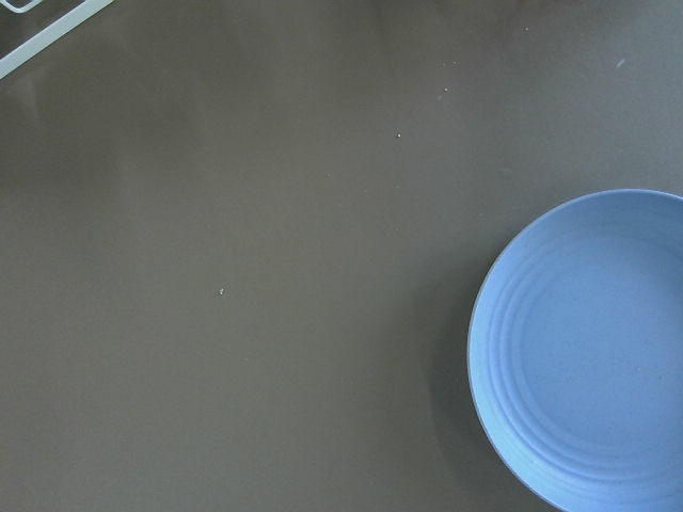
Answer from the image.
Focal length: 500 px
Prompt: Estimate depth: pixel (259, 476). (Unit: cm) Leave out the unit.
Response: 35.2

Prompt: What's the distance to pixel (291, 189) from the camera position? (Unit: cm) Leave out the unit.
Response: 36.5

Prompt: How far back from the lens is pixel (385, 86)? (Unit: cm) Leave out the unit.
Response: 37.0

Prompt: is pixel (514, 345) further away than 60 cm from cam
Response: no

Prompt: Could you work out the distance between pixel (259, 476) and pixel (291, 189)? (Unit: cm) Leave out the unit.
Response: 20.7

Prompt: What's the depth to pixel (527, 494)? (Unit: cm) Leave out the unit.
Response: 35.5

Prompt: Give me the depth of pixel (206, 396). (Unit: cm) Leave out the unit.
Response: 35.5

